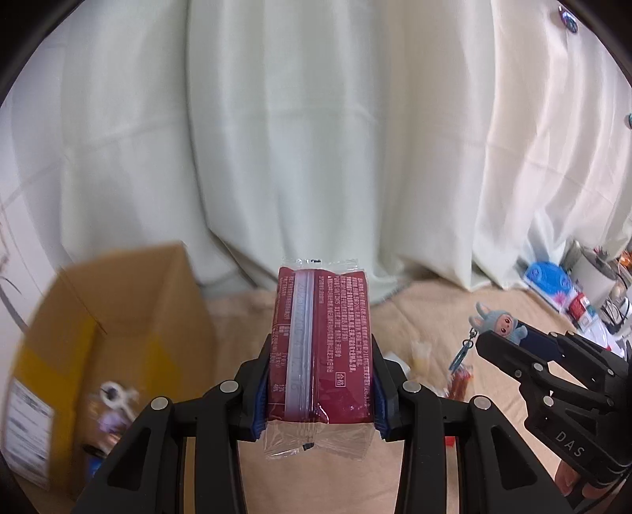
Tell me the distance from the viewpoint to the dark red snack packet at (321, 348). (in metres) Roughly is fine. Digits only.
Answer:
0.09
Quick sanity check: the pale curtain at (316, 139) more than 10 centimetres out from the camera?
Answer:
yep
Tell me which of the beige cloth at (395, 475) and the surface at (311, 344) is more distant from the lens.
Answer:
beige cloth at (395, 475)
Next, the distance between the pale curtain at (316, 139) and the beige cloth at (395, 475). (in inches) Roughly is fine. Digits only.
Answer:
16
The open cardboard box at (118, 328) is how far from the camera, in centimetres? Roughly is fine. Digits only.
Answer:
31
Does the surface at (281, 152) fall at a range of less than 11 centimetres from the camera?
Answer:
nope
